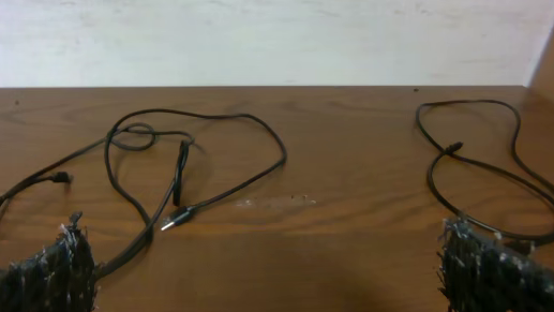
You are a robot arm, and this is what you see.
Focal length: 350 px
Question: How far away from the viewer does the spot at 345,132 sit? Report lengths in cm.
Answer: Approximately 50 cm.

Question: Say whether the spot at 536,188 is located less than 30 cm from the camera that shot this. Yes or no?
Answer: No.

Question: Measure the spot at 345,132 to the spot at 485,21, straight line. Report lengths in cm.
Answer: Approximately 35 cm.

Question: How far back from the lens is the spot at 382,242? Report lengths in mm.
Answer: Approximately 328 mm.

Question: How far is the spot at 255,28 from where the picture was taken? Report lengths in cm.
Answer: Approximately 56 cm.

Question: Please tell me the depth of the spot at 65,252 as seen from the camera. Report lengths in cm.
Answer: Approximately 8 cm.

